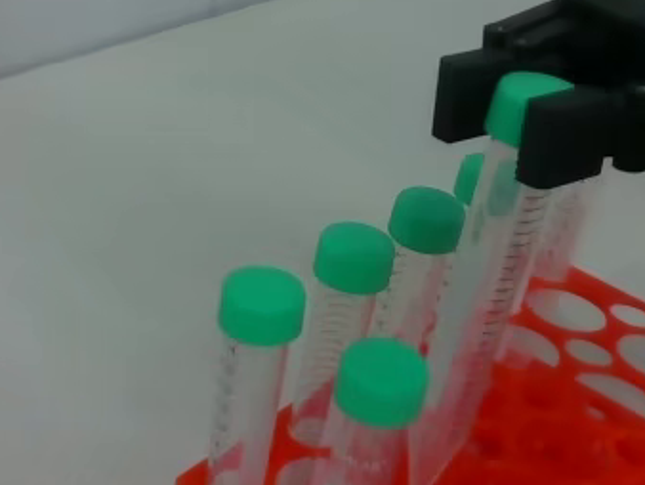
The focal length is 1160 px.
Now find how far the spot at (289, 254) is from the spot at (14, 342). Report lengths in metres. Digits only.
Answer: 0.142
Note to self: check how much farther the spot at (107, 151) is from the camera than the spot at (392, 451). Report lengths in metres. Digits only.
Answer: 0.310
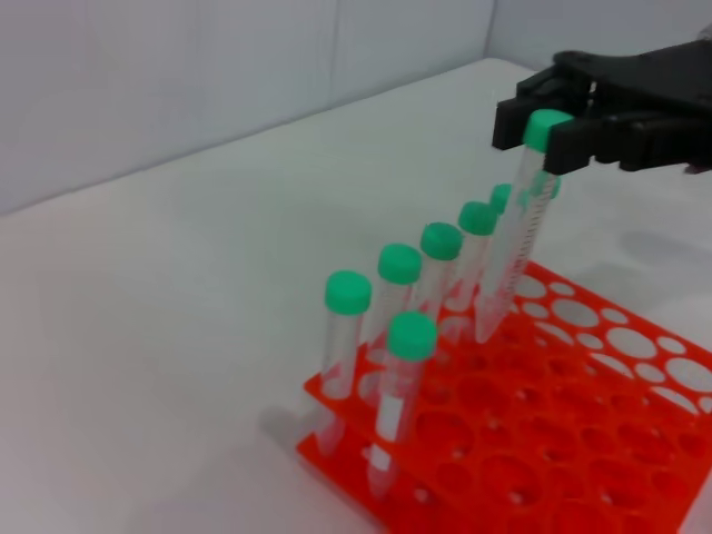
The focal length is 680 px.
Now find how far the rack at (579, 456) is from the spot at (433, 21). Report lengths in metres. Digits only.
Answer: 0.691
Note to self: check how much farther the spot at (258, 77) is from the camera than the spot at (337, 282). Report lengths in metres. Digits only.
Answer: 0.371
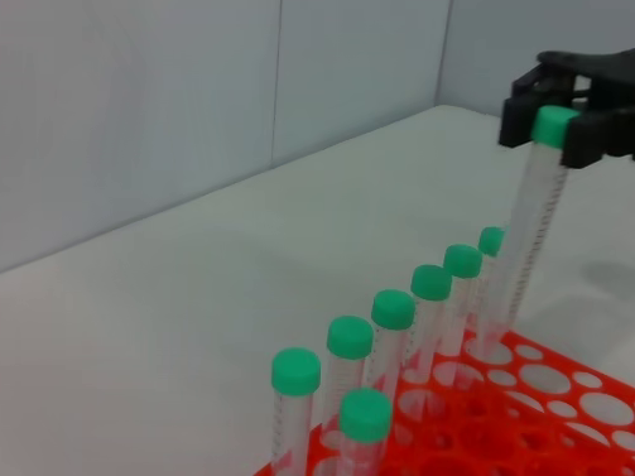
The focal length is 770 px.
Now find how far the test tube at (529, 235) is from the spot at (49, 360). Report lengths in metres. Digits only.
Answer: 0.309
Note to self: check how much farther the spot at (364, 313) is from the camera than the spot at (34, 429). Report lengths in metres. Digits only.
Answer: 0.145
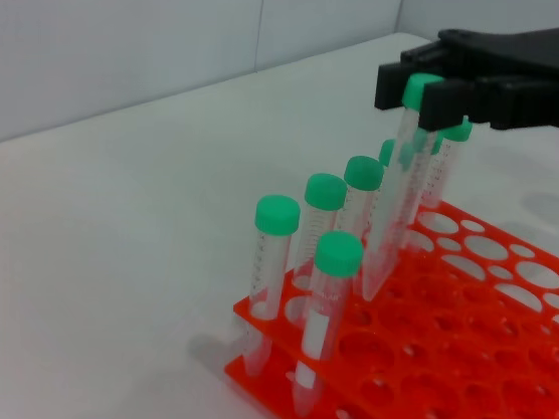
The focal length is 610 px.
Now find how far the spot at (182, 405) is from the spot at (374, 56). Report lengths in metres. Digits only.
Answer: 0.688
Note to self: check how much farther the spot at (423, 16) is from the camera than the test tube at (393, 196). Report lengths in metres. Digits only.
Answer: 0.686
